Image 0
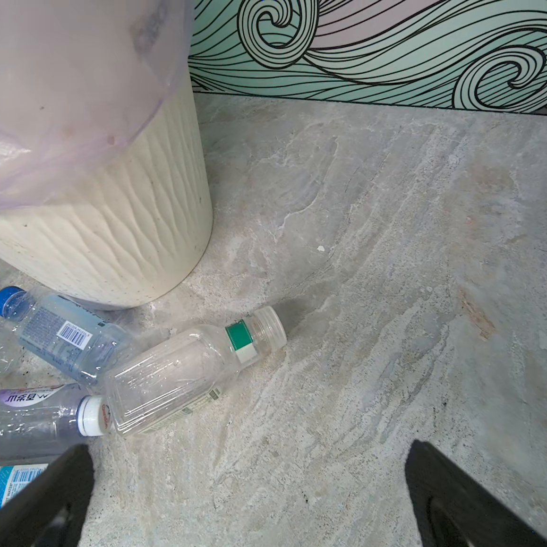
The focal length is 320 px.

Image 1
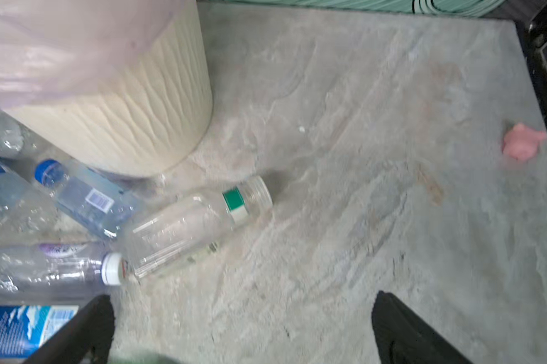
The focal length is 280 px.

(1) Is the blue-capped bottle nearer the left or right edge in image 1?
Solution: left
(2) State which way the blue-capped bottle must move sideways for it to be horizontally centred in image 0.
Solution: right
